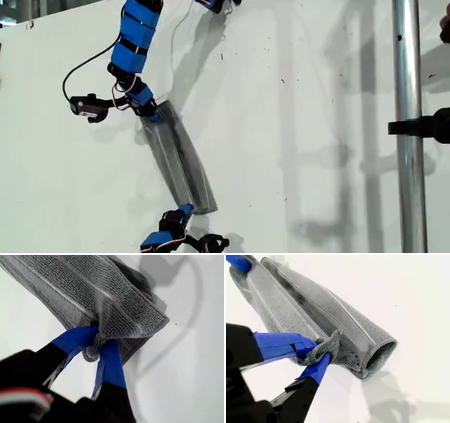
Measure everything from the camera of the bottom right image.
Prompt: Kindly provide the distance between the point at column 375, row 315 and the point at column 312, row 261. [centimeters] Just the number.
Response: 13.6

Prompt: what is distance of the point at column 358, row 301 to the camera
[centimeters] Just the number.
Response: 20.6

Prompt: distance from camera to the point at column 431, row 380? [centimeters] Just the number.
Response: 15.7

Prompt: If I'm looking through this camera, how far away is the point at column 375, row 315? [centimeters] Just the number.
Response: 19.3

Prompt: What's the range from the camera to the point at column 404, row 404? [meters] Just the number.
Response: 0.173

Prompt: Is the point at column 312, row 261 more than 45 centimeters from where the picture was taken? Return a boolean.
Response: false

